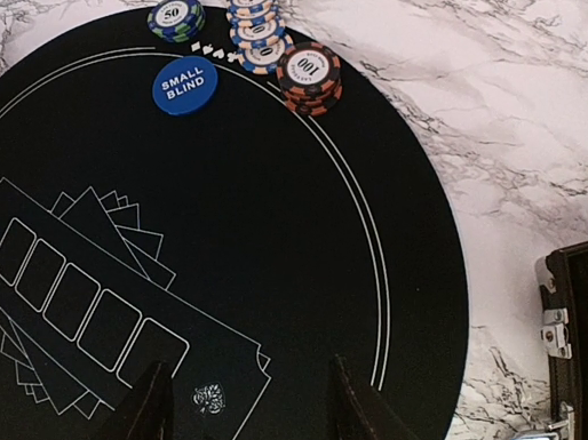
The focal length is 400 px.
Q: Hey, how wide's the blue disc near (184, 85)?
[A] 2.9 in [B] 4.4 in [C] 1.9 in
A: [C] 1.9 in
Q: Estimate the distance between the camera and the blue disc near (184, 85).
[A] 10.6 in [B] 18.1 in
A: [A] 10.6 in
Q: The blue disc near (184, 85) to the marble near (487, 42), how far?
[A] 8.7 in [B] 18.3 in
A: [A] 8.7 in
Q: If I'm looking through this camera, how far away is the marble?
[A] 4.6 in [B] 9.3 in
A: [B] 9.3 in
